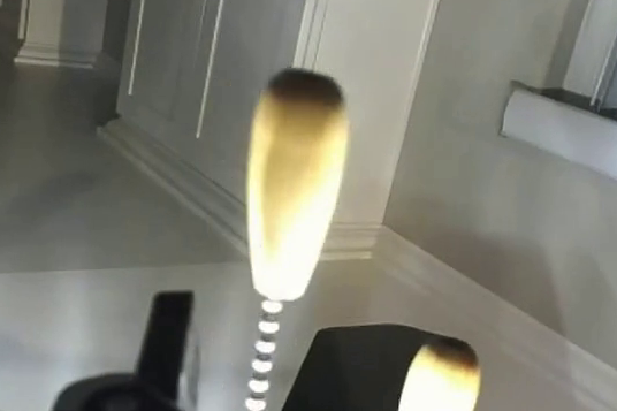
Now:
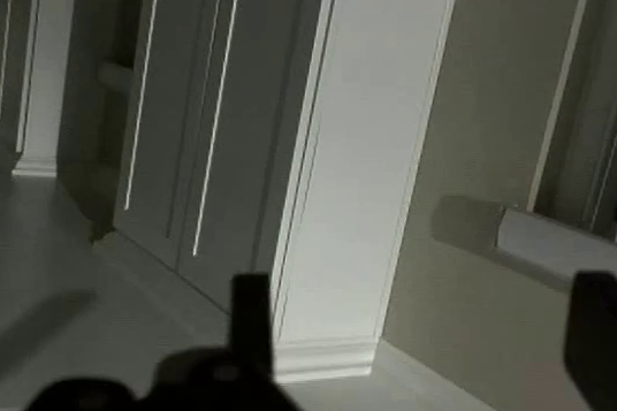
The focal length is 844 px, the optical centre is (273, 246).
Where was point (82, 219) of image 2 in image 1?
[85, 105]
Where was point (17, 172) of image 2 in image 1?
[20, 59]
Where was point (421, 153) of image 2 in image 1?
[429, 40]
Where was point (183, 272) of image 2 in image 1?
[186, 156]
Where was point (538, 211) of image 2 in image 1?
[545, 94]
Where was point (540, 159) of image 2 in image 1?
[549, 43]
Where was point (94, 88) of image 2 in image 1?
out of view
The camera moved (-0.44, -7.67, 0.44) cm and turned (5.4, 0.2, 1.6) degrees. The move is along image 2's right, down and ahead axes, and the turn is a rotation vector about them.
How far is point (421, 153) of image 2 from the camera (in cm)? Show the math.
In image 1: (429, 40)
Lens distortion: small
Corrected for the turn = (429, 40) rotated by (-5.4, -0.2, -1.6) degrees = (419, 119)
Parallax in y = 119 - 153 = -34 px
Pixels from centre = 119 - 246 = -127 px
Depth = (focal length * move down - pixels from centre * move ahead) / parallax = (844 * (-7.67) - (-127) * 0.44) / (-34) = (-6473.48 - (-55.88)) / (-34) = -6417.6 / (-34) = 188.8 cm
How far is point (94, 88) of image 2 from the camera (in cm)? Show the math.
In image 1: out of view, so can't triangulate
Depth by eye ~ 319.0 cm
